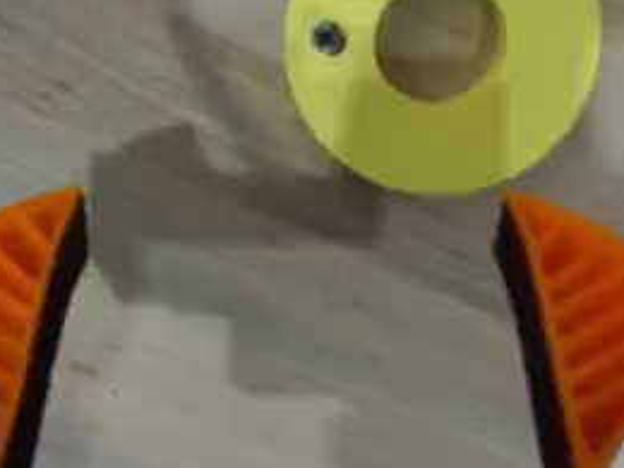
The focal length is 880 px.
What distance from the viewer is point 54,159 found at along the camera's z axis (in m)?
0.28

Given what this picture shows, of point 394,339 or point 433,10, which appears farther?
point 394,339

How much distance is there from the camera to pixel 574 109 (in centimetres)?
25.2

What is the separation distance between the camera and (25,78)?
26.8 centimetres

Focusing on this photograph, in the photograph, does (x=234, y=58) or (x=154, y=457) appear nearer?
(x=234, y=58)

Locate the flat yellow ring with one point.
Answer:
(442, 37)

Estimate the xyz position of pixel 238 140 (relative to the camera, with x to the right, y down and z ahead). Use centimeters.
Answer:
(-2.3, -2.9, 27.3)

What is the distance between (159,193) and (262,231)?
3.5cm

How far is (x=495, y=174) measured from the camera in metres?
0.26

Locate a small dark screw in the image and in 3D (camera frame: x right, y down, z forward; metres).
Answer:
(325, 39), at (0.004, -0.055, 0.246)

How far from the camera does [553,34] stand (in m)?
0.25

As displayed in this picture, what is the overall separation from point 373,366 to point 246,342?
0.139 ft

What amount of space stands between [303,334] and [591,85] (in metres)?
0.12

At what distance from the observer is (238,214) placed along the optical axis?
27.9 centimetres

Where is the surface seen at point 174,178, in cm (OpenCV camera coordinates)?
(-4.4, -1.8, 27.6)

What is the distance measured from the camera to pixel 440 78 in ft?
0.87

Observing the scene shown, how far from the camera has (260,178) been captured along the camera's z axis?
0.28m

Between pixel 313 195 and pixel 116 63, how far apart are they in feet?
0.24

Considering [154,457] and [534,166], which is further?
[154,457]
